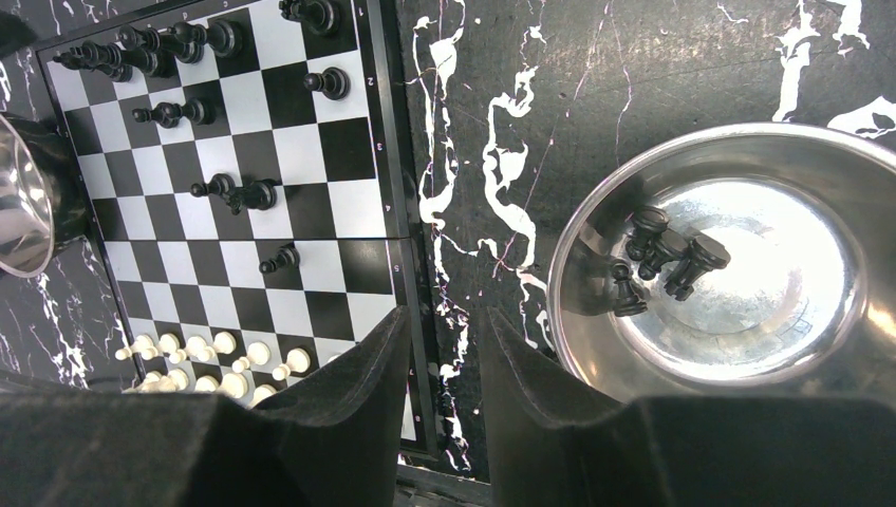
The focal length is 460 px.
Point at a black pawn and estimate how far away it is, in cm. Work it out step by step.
Location: (648, 219)
Opposite edges: (626, 251), (658, 209)
Size in pixels = √((658 − 626)² + (251 − 209)²) = 53 px
Actual size ≈ 2.3 cm
Depth = focal length × actual size / size in pixels = 460 × 2.3 / 53 = 20.0 cm
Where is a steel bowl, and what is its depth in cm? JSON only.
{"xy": [35, 211], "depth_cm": 39.2}
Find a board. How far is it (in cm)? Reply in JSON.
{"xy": [287, 136], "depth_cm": 25.3}
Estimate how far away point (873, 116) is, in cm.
16.8
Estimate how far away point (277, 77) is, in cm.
24.5
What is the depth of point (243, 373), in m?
0.327
